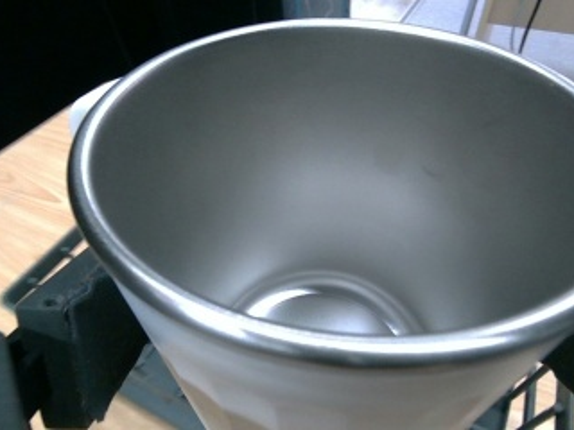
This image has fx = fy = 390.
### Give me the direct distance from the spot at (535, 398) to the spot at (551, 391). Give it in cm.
My estimate is 1.5 centimeters.

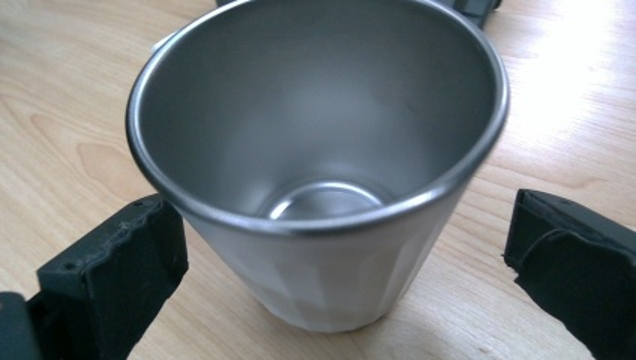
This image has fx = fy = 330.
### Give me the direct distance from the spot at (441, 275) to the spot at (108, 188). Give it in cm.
My estimate is 19.0 centimeters.

